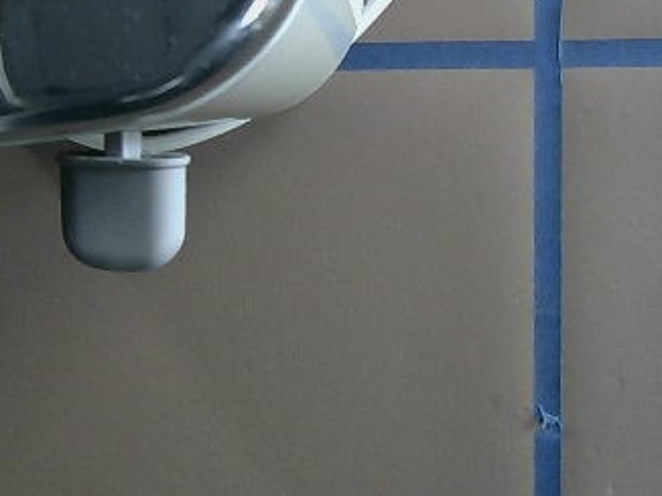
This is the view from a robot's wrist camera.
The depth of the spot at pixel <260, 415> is 14 inches.
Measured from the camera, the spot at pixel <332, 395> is 14 inches away.
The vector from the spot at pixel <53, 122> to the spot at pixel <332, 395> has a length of 8 inches.
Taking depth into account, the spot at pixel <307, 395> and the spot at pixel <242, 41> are 8 inches apart.
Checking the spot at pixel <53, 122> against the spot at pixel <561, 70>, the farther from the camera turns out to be the spot at pixel <561, 70>.
